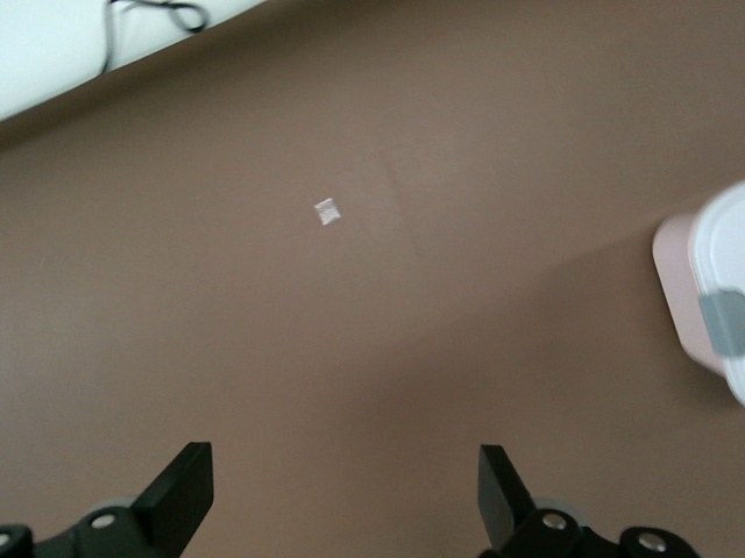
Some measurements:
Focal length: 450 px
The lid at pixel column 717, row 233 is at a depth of 41.9 centimetres.
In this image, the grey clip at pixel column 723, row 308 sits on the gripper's right.
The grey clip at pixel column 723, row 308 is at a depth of 42.2 centimetres.
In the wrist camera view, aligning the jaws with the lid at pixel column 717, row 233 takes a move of 33.0 centimetres right and 8.7 centimetres up.
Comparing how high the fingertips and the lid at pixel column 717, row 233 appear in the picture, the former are lower.
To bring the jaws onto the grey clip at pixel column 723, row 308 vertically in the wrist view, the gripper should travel 1.6 centimetres up.
